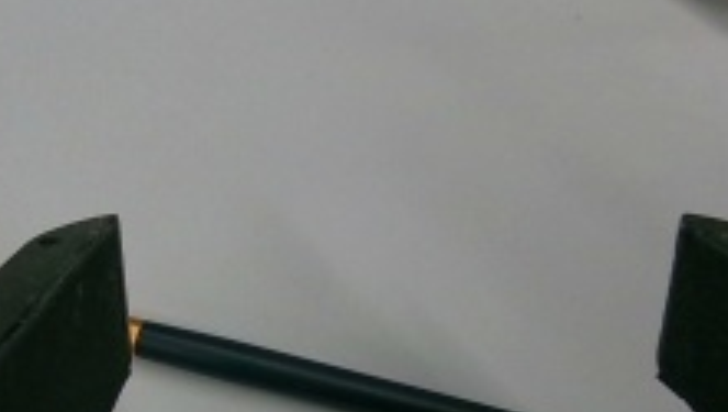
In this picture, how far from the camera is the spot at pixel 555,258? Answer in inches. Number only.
6.3
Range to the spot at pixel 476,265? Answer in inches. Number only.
6.2
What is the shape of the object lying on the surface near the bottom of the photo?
Long, thin and straight, like a rod
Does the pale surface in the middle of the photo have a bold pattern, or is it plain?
It is plain, with only faint, soft shading.
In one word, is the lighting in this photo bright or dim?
Dim
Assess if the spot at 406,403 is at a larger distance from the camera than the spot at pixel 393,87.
No
